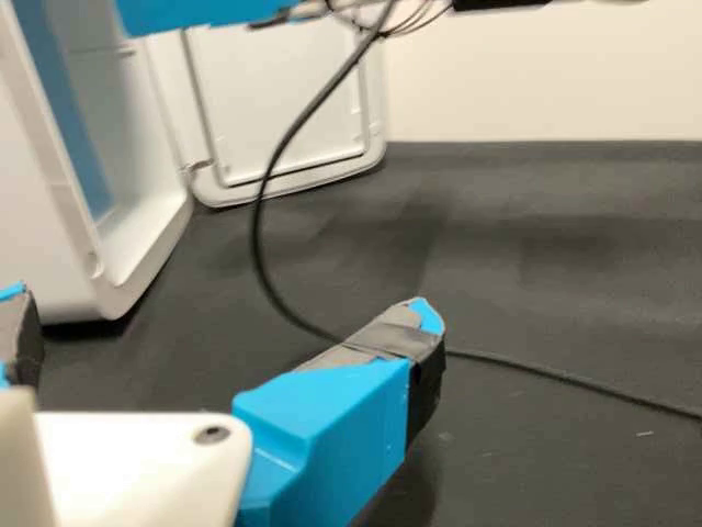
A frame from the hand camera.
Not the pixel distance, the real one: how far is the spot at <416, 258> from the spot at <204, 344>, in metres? A string stretched from the spot at <416, 258> to the spot at <204, 344> would measure 0.202 metres.
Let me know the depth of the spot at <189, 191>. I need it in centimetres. From the viewpoint of this photo, the spot at <189, 191> is 58.7 centimetres away.
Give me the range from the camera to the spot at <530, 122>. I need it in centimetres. The camera is separated from the spot at <530, 122> by 72.1 centimetres.
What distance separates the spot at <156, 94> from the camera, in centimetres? Looking through the camera, the spot at <156, 94> is about 51.2 centimetres away.
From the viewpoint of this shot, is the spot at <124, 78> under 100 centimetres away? yes
